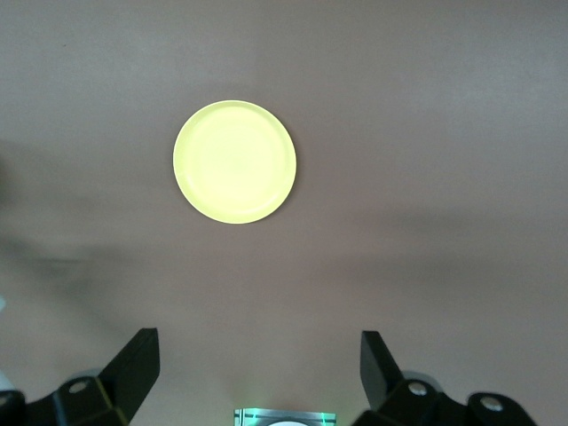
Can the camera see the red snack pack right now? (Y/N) N
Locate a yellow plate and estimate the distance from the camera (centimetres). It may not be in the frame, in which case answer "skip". (x=234, y=162), 53.1 centimetres
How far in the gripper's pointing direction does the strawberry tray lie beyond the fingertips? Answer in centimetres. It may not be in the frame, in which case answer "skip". skip
